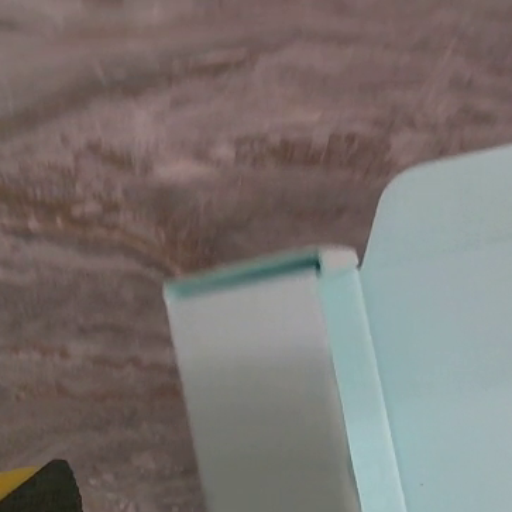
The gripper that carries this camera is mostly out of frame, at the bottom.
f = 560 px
the paper box at x=497, y=361 sideways correction: right by 0.061 m
forward distance from the fingertips along the tool axis to the paper box at x=497, y=361: 0.116 m
